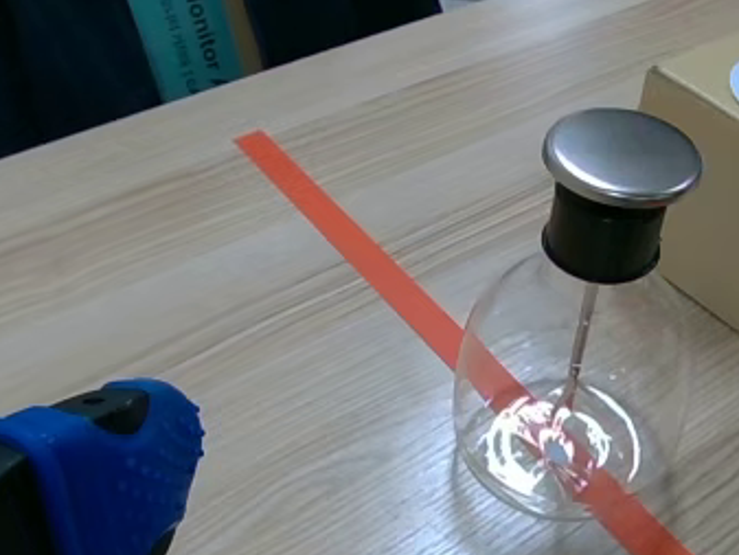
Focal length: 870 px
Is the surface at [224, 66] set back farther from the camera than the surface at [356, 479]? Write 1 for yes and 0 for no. 1
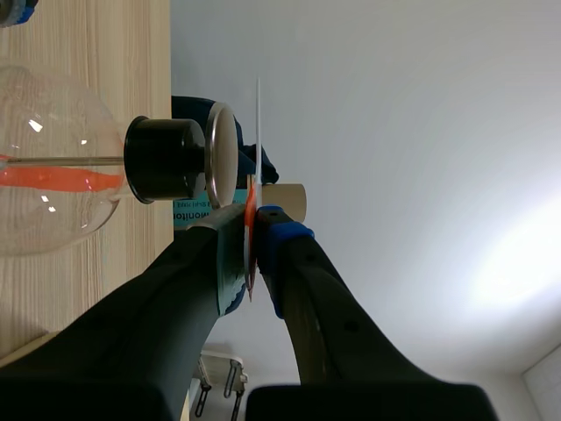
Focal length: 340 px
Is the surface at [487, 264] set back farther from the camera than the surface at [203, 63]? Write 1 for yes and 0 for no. 1
